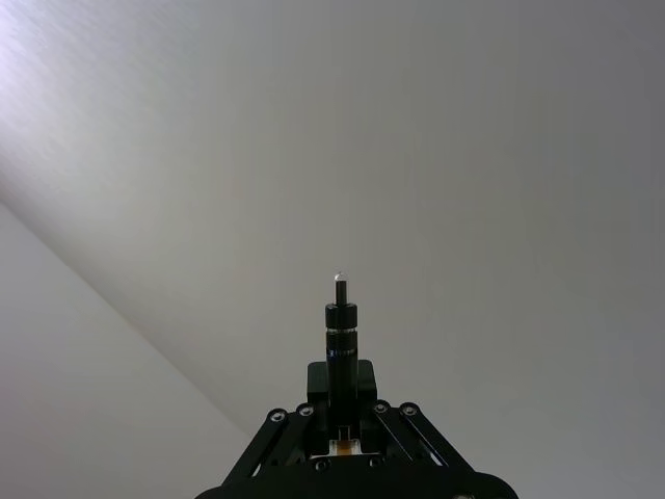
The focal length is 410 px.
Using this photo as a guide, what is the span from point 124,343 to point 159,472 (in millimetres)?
266

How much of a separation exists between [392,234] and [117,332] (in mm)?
726

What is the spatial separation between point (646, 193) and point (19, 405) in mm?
989

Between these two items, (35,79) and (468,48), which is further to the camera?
(35,79)

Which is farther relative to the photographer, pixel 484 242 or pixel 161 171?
pixel 161 171

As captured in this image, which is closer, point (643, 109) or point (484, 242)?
point (643, 109)

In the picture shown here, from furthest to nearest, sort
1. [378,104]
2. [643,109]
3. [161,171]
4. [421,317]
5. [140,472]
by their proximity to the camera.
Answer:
[140,472] > [161,171] > [421,317] > [378,104] > [643,109]

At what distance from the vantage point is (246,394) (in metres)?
0.697

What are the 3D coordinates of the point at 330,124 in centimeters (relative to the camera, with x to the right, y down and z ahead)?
(0.2, -11.0, 35.7)

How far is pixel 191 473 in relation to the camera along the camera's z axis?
2.587ft

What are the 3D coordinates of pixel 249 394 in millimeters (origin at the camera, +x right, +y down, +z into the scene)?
(-133, 245, 690)

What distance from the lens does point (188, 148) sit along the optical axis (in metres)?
0.461

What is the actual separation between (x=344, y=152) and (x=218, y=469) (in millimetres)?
723

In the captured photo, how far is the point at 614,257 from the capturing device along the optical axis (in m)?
0.294

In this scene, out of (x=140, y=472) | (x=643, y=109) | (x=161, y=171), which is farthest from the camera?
(x=140, y=472)

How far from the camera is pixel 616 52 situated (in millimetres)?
236

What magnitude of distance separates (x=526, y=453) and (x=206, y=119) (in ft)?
1.605

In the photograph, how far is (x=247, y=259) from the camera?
507 millimetres

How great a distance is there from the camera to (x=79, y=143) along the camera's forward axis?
0.573m

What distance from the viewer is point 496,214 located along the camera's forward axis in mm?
323

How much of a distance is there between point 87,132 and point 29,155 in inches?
7.84

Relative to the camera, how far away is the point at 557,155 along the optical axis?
0.915ft

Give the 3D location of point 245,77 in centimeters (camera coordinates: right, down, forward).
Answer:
(-7.6, -15.8, 37.3)
